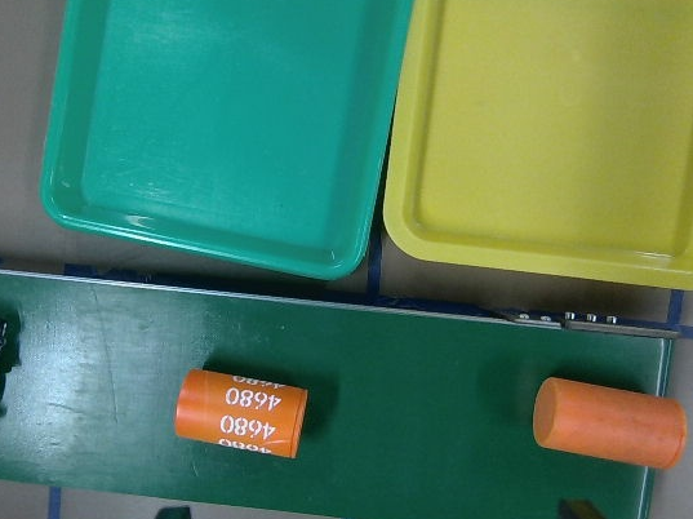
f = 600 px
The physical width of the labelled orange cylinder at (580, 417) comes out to 4.5 centimeters.
